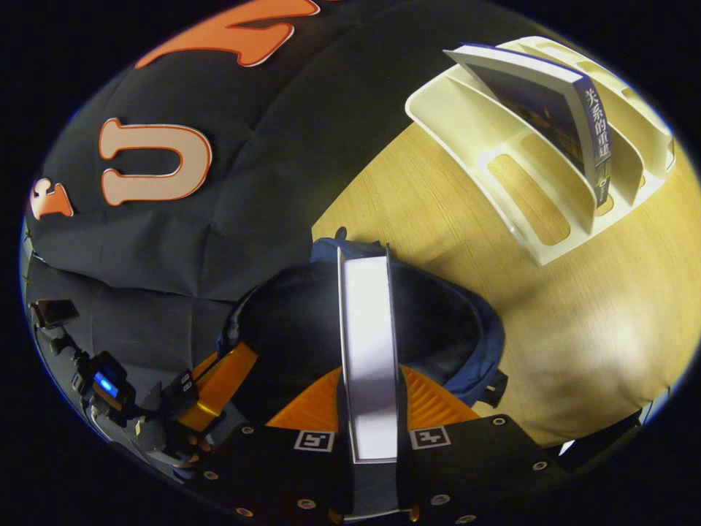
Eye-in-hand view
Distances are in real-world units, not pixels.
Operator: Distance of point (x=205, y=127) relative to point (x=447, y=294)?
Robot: Measured point to point, point (x=447, y=294) and point (x=205, y=127) are 55.0 centimetres apart.
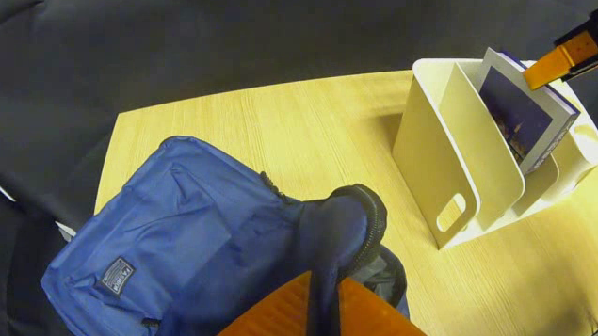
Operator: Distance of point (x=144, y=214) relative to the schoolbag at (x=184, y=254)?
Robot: Measured point to point, the schoolbag at (x=184, y=254) and point (x=144, y=214) are 7.7 centimetres apart.
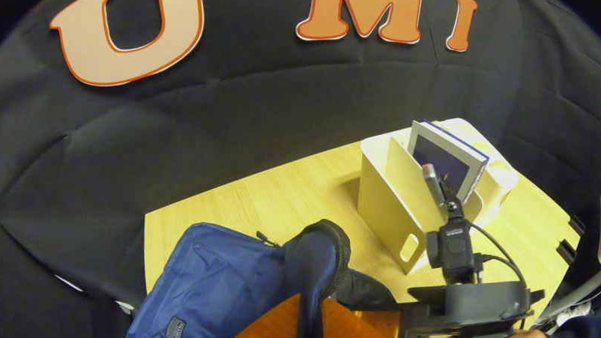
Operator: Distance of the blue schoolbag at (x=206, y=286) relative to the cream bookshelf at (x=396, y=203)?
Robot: Measured point to point, the cream bookshelf at (x=396, y=203) and the blue schoolbag at (x=206, y=286) are 35.6 centimetres apart.
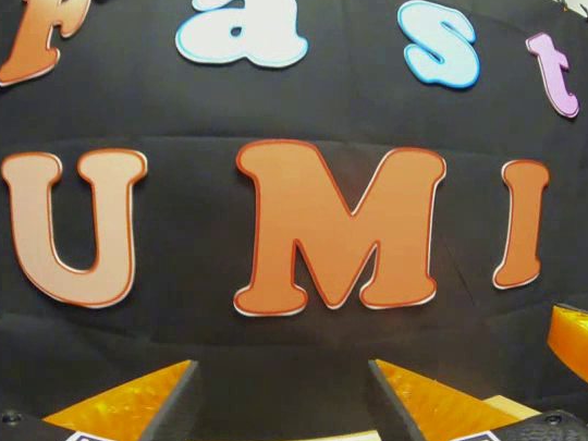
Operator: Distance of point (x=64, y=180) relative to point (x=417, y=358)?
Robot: Measured point to point, point (x=417, y=358) and point (x=64, y=180) are 77.9 centimetres apart.
